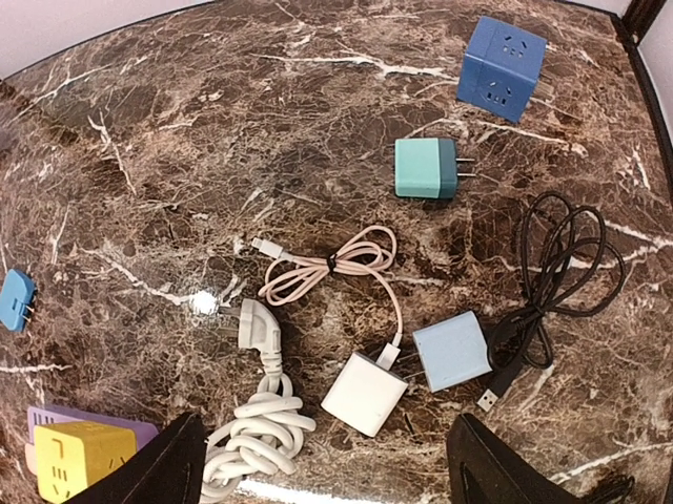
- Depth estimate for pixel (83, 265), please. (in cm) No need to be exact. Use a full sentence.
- The estimated depth of pixel (83, 265) from the camera is 31cm.
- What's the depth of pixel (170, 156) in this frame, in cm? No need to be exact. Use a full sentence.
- Pixel (170, 156) appears at a camera distance of 32cm.
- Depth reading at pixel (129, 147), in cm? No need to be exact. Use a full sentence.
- From the lens, pixel (129, 147) is about 34cm away.
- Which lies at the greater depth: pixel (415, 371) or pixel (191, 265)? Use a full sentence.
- Of the two, pixel (415, 371) and pixel (191, 265), the farther is pixel (191, 265).
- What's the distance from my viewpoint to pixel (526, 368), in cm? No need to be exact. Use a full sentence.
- In camera coordinates, pixel (526, 368) has a depth of 22cm.
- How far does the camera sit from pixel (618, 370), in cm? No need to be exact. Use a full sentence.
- The depth of pixel (618, 370) is 21cm.
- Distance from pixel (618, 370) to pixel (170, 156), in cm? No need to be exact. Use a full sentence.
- Pixel (170, 156) and pixel (618, 370) are 44cm apart.
